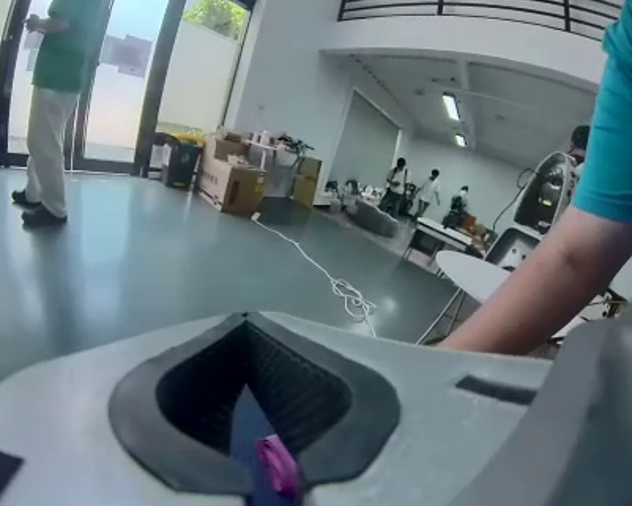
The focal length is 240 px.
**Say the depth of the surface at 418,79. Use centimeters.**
361.9 centimeters from the camera.

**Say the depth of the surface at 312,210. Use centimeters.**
359.0 centimeters from the camera.

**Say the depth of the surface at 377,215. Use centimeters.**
467.2 centimeters from the camera.

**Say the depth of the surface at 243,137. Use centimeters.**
242.4 centimeters from the camera.

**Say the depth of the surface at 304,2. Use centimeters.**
222.3 centimeters from the camera.

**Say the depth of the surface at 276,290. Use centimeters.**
145.3 centimeters from the camera.

